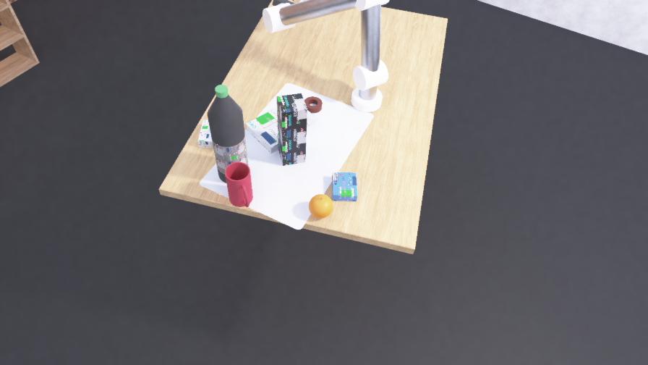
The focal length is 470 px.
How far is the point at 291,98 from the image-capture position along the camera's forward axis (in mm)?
1272

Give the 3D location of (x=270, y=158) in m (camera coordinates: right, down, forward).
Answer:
(-0.159, -0.070, 1.417)

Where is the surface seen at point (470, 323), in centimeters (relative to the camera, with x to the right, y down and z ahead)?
(58.7, 56.4, 190.2)

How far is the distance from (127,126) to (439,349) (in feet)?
6.12

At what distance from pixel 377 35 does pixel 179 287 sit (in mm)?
1257

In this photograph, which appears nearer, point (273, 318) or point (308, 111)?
point (308, 111)

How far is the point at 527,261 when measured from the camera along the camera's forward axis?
6.886ft

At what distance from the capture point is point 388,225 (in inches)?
50.76

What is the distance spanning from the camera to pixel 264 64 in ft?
5.57

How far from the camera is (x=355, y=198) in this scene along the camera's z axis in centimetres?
132.1

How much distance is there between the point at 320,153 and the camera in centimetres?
144.2

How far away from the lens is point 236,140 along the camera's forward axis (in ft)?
4.01

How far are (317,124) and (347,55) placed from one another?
40.3 centimetres

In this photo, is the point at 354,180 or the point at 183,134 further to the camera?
the point at 183,134

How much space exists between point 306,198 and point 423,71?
0.72 metres

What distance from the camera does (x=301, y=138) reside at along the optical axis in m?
1.33

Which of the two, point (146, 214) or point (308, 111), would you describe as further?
point (146, 214)
